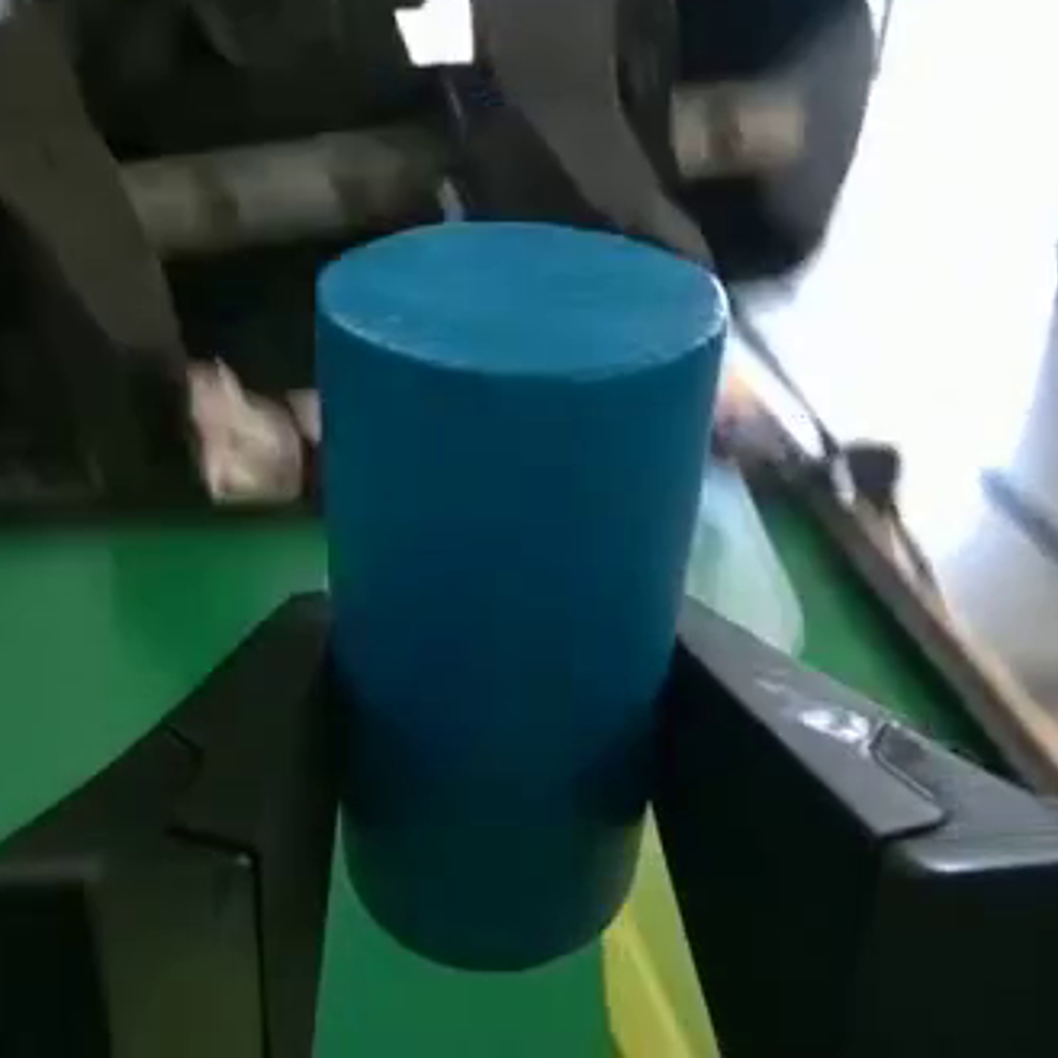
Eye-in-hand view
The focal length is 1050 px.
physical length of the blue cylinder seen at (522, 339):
6.5 cm
